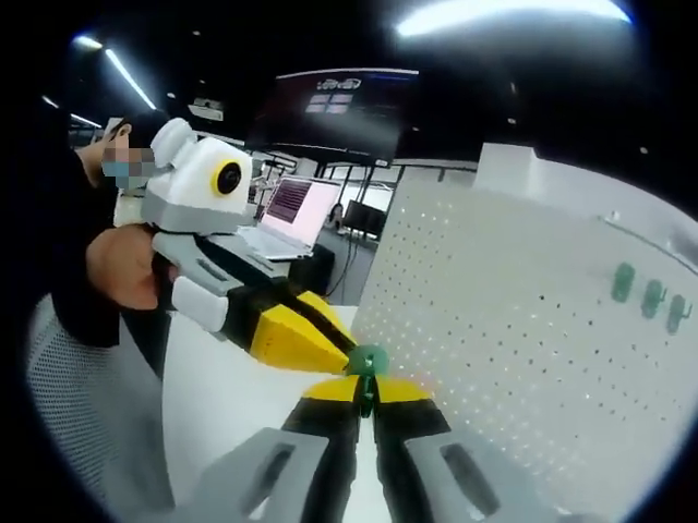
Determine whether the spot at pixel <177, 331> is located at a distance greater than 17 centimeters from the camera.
Yes.
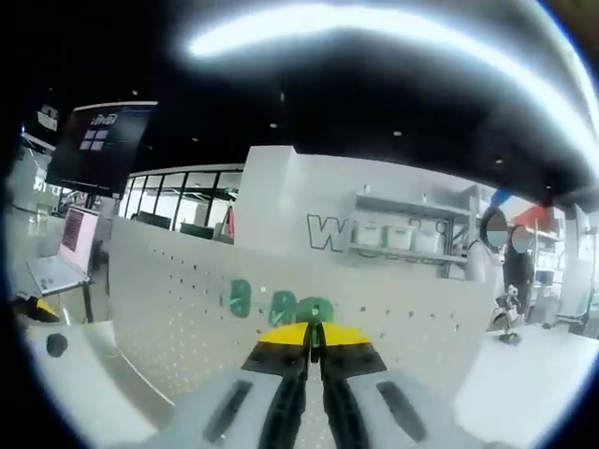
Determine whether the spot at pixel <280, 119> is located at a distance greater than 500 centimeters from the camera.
No.
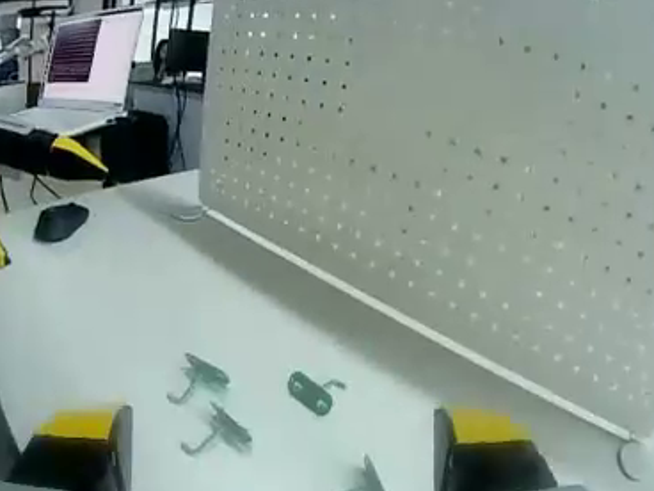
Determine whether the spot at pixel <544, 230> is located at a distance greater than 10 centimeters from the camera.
Yes.
